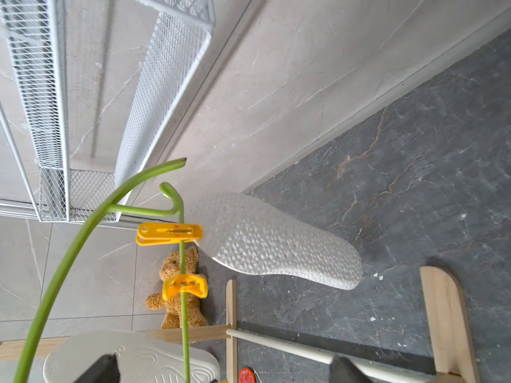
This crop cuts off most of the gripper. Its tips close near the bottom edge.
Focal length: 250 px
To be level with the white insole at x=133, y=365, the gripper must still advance 14.4 cm.
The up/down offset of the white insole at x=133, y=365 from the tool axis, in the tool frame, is 19.9 cm down.
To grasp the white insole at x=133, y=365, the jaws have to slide left.
